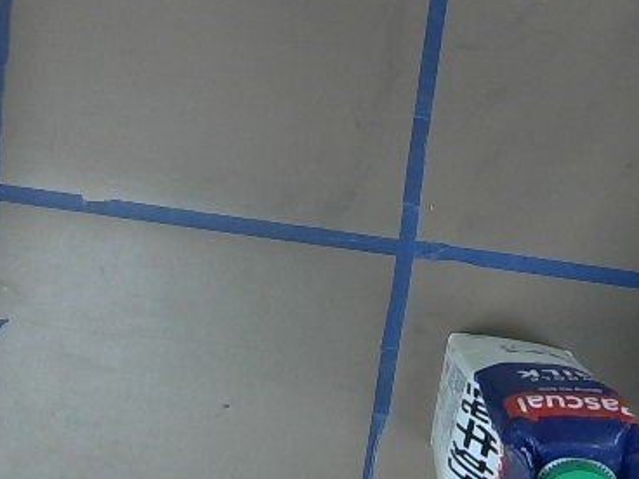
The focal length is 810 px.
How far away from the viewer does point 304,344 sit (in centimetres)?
49.1

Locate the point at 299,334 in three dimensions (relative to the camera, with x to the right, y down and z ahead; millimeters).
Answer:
(-12, 57, 491)

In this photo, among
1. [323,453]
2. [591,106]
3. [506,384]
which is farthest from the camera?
[323,453]

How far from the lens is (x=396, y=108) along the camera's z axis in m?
0.475

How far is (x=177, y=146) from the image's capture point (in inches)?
19.22

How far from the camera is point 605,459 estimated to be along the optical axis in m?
0.300

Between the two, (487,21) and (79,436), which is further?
(79,436)

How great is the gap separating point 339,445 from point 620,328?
187 mm

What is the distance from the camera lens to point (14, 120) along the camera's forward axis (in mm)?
495

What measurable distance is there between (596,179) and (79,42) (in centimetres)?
31.0

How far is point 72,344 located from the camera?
1.651 feet

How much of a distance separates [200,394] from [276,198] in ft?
0.421

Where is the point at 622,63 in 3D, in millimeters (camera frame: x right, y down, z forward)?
(176, -103, 461)

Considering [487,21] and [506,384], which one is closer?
[506,384]

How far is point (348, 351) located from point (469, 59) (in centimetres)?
18.7

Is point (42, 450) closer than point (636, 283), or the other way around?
point (636, 283)

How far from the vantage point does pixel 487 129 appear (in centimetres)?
47.1

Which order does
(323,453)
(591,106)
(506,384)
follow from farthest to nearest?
1. (323,453)
2. (591,106)
3. (506,384)

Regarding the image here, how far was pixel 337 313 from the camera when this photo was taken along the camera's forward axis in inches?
19.20

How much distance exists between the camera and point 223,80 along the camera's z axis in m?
0.483

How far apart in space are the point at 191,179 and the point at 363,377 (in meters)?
0.156

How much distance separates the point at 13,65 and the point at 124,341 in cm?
17.1

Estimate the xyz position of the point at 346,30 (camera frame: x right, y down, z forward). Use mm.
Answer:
(16, -120, 474)
